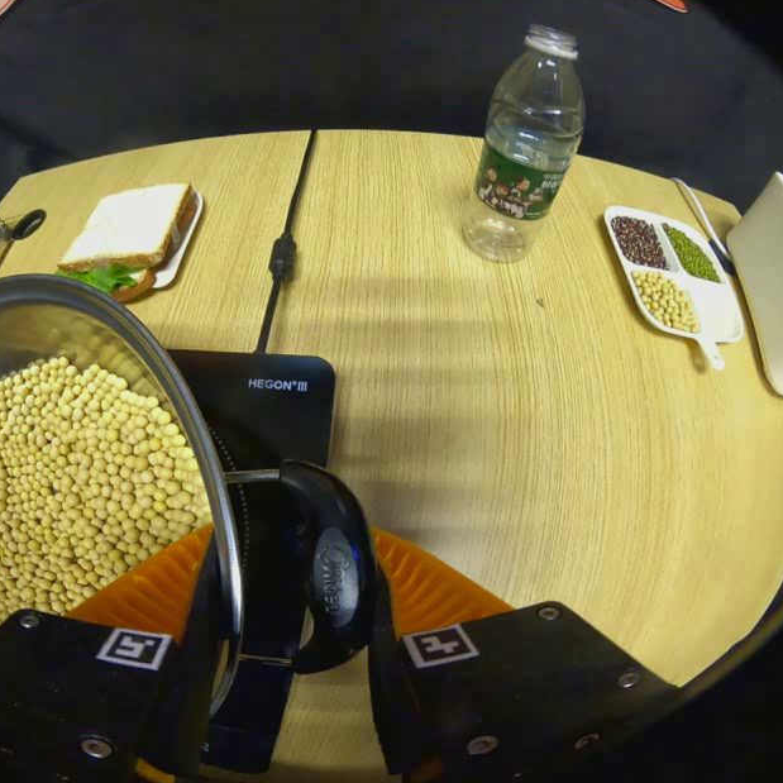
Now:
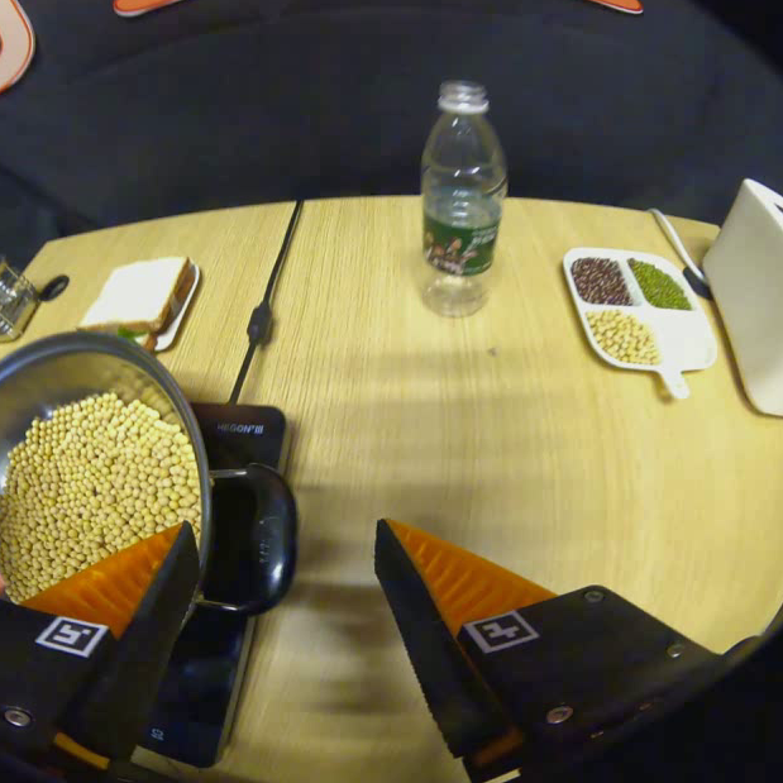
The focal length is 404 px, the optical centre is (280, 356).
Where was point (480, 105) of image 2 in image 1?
[569, 52]
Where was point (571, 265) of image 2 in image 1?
[610, 221]
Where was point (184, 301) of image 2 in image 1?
[186, 232]
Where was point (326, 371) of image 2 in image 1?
[362, 313]
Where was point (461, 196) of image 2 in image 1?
[525, 138]
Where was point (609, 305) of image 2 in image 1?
[649, 267]
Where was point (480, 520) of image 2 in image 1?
[537, 482]
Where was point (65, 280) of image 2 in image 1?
[41, 214]
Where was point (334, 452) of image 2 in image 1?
[379, 408]
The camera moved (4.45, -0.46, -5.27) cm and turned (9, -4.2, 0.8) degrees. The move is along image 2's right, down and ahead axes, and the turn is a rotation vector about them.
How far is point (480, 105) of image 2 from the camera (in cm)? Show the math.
Match in image 1: (569, 52)
Lens distortion: too large to triangulate
Depth ≈ 18.6 cm
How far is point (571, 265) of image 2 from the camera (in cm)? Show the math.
Match in image 1: (610, 221)
Lens distortion: too large to triangulate
Depth ≈ 32.8 cm
